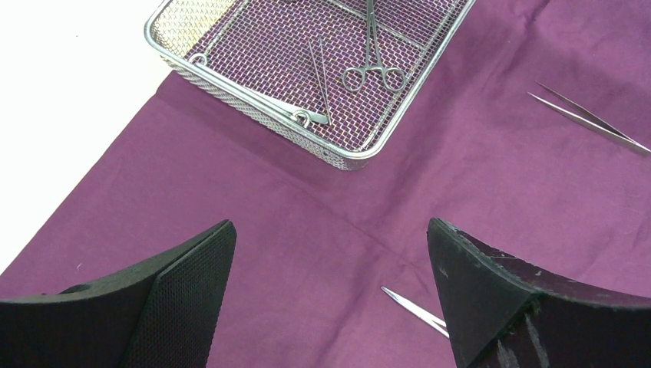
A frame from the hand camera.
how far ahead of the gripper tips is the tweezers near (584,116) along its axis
In the gripper's forward direction, the gap from the tips to the tweezers near (584,116) measures 20.1 cm.
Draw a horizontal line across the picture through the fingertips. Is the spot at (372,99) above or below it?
The spot at (372,99) appears above the fingertips in the picture.
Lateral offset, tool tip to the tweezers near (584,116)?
The left/right displacement of the tweezers near (584,116) relative to the tool tip is 27.1 cm right.
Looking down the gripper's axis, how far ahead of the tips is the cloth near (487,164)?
The cloth lies ahead of the gripper tips, along the gripper axis, by 15.3 cm.
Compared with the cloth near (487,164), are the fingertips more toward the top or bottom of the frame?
The fingertips are nearer the bottom of the frame than the cloth near (487,164).
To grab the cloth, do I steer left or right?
To grasp the cloth, the jaws have to slide right.
